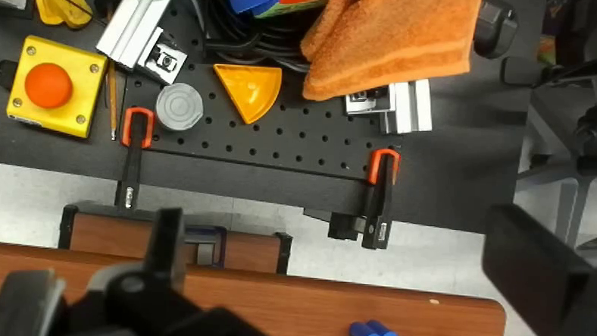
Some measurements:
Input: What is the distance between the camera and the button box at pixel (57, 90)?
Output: 54.8 cm
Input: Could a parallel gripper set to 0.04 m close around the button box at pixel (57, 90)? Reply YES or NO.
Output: NO
